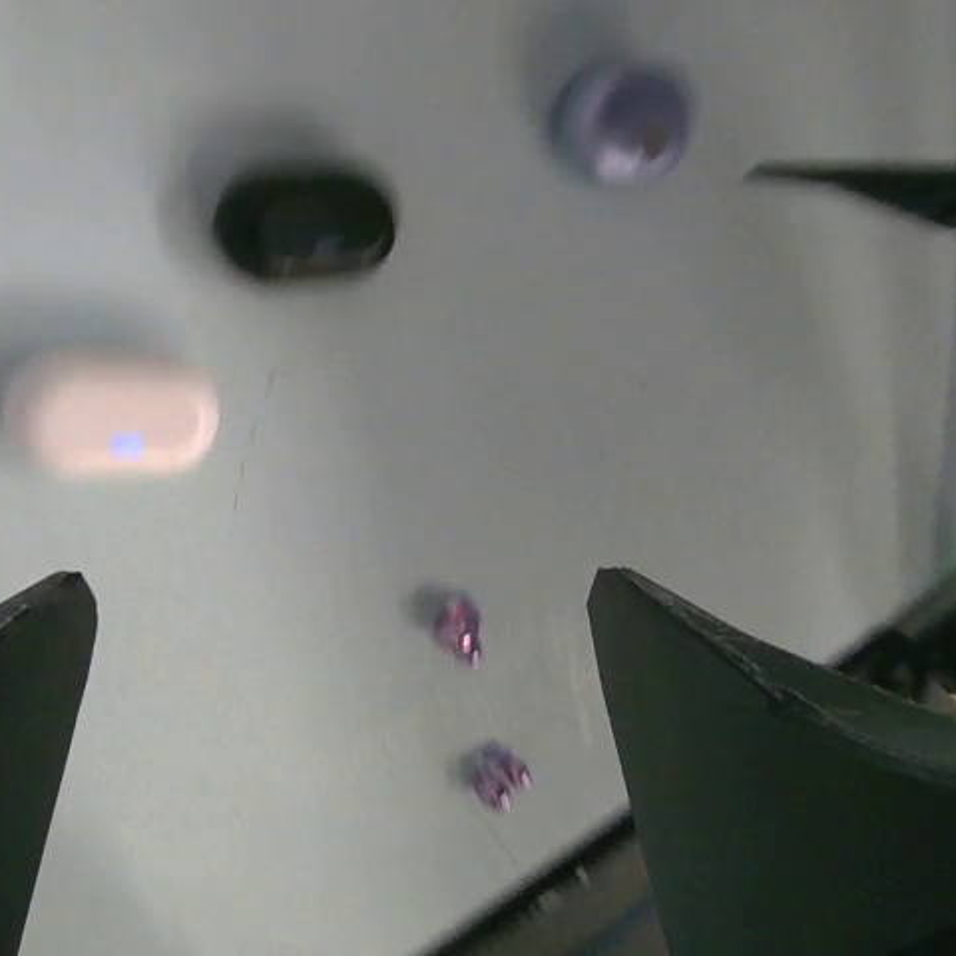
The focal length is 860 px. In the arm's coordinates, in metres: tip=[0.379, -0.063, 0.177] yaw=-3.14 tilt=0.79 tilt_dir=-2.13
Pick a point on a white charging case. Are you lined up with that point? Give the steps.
White charging case: at (112, 417)
Spot straight below the gripper: (133, 450)
Error right in the image ≈ -0.007 m
Error up in the image ≈ 0.011 m
Image right, in the arm's axes = (cos(yaw), sin(yaw)) = (cos(-3.14), sin(-3.14)) = (-1.000, -0.002)
Image up, in the arm's axes = (-sin(yaw), cos(yaw)) = (0.002, -1.000)
Move = error right × image right + error up × image up = -0.007 × (-1.000, -0.002) + 0.011 × (0.002, -1.000) = (0.007, -0.011) m
New position = tip + move = (0.379, -0.063) + (0.007, -0.011) = (0.386, -0.074) m
Length of the move = √(0.007² + (-0.011)²) = 0.013 m
Lined up (within 0.02 m)? 0.013 < 0.02, so yes
